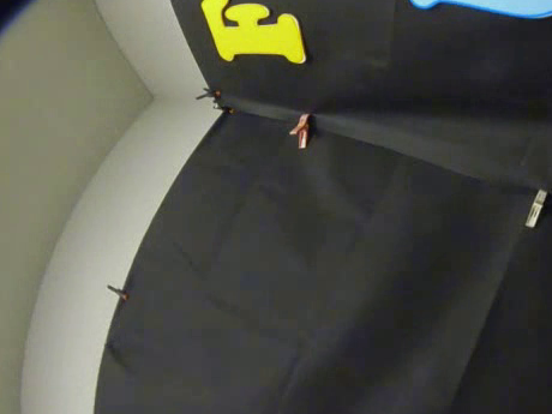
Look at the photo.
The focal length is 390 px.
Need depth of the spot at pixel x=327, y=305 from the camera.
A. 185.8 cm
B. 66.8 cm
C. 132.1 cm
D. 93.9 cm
D.
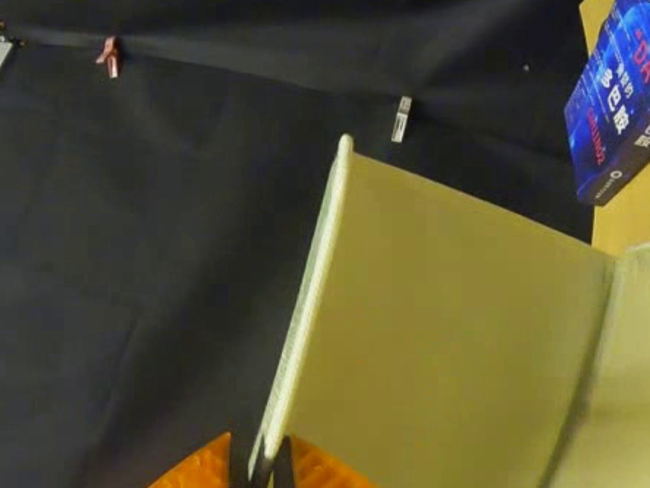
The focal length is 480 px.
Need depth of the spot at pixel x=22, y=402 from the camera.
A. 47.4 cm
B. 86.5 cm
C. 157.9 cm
B.
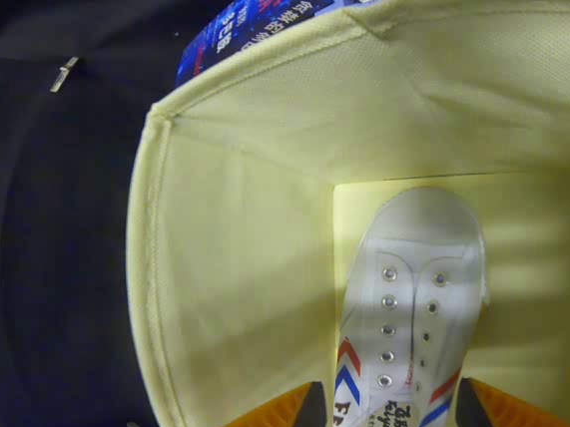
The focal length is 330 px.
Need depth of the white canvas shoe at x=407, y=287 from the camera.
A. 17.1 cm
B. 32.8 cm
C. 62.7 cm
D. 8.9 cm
A.
